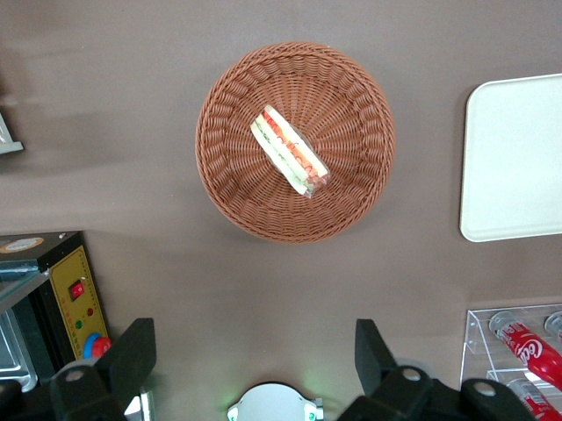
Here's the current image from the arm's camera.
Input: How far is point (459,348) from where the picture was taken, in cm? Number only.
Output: 68.0
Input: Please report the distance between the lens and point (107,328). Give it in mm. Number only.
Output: 658
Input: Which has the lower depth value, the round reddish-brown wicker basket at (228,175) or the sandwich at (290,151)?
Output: sandwich
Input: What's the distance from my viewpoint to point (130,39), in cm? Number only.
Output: 50.2
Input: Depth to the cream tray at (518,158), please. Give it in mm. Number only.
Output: 559
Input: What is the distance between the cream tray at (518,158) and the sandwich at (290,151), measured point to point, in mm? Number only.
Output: 391
